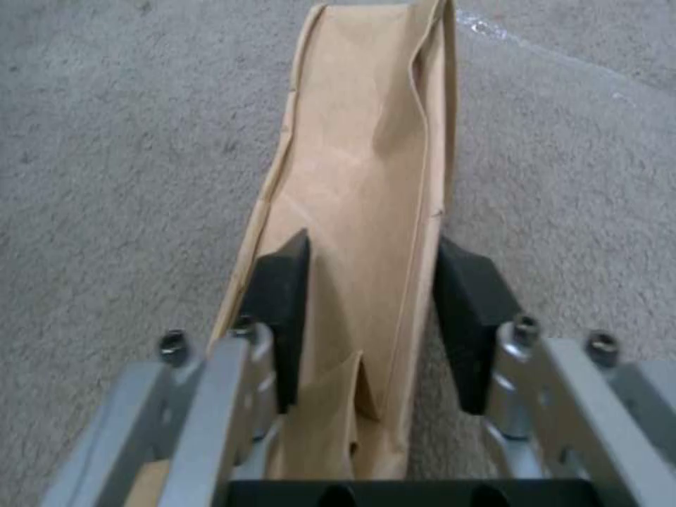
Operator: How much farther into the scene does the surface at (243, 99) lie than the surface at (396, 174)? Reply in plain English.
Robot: Seen from the camera, the surface at (243, 99) lies further off than the surface at (396, 174) by about 3.2 inches.
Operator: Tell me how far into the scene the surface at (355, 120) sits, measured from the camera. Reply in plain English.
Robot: The camera is separated from the surface at (355, 120) by 6.1 inches.
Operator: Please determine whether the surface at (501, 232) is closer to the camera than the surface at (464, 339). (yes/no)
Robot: No.
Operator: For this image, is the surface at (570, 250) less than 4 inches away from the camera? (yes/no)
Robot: No.
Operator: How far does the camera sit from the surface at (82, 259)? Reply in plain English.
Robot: The range from the camera to the surface at (82, 259) is 6.7 inches.
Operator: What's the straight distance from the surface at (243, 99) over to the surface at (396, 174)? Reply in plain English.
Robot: The Euclidean distance from the surface at (243, 99) to the surface at (396, 174) measures 5.0 inches.
